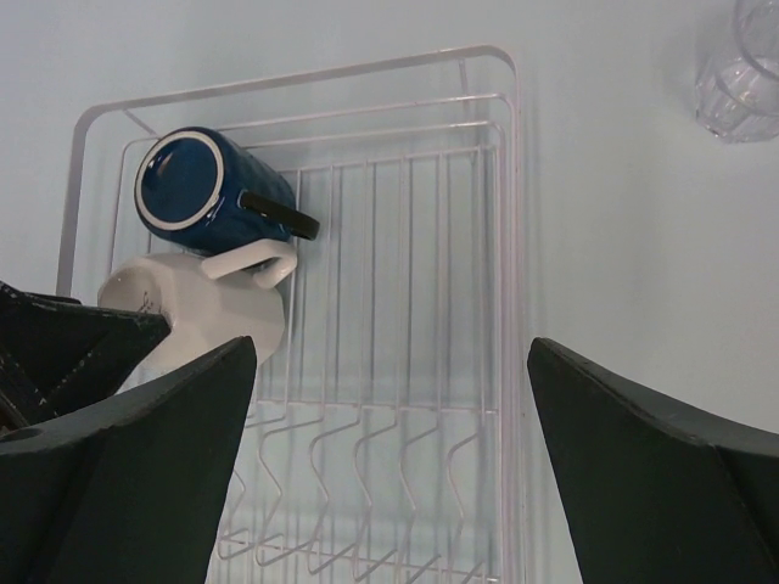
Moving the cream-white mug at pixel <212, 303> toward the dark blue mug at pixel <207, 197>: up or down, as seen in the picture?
up
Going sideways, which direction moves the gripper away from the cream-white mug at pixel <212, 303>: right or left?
right
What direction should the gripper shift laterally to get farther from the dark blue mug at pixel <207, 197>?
right
